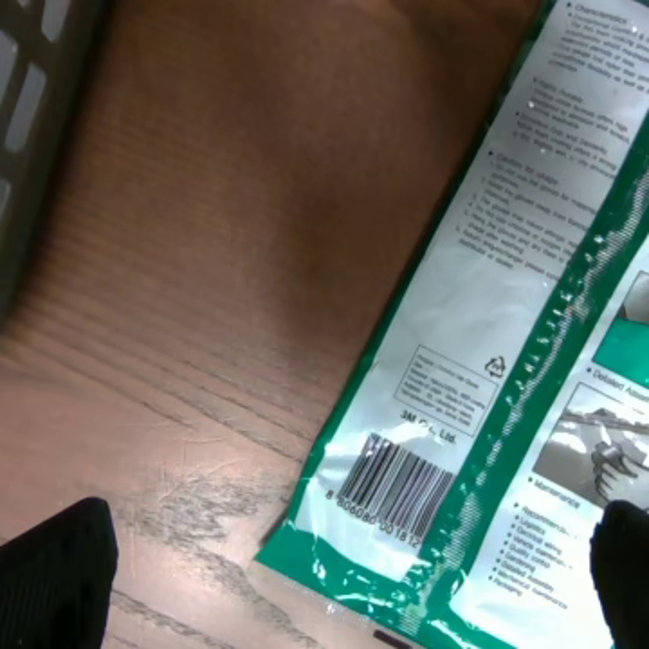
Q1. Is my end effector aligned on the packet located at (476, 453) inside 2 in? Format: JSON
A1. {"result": false}

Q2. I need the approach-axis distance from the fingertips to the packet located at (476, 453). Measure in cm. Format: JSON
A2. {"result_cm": 10.6}

